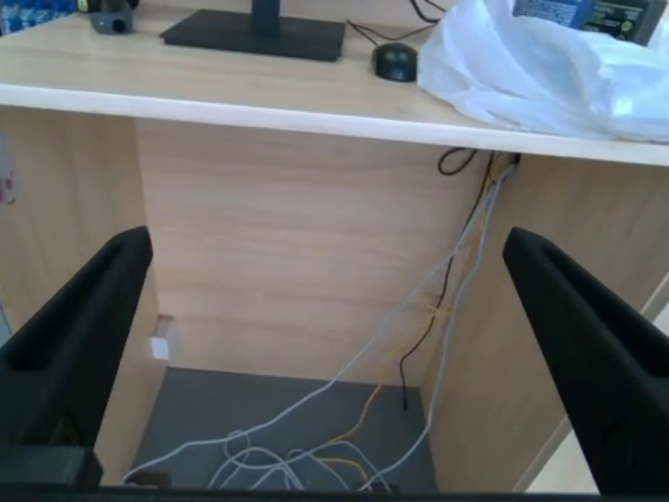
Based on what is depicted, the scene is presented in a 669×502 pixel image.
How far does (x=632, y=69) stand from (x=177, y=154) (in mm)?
778

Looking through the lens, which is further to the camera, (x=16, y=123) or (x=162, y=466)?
(x=162, y=466)

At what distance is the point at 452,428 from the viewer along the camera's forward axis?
1086 millimetres

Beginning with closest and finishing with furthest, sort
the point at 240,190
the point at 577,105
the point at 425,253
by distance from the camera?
the point at 577,105 < the point at 240,190 < the point at 425,253

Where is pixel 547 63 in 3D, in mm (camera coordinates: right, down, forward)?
(170, -151, 385)

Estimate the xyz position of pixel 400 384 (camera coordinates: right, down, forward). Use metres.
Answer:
(0.182, 0.382, 1.317)

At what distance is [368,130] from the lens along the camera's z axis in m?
0.41

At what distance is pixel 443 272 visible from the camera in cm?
107.7

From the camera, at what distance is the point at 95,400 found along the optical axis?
0.09 meters

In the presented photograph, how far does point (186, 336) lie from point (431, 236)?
0.70 m

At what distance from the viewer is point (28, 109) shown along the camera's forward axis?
546mm

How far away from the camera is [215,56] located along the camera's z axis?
0.54 metres

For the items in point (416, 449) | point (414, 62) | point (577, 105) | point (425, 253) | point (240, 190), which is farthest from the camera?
point (416, 449)

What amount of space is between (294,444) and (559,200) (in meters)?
0.84

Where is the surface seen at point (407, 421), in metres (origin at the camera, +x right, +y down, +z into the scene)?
(0.191, 0.462, 1.240)

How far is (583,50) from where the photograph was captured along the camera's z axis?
1.132ft

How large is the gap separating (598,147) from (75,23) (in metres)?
0.67

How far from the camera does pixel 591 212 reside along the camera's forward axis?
67.7 cm

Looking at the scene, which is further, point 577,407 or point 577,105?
point 577,105

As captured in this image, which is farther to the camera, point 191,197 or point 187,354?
point 187,354

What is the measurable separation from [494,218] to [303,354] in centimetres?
62.5

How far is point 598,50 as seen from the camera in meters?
0.33

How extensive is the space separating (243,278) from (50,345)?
40.40 inches
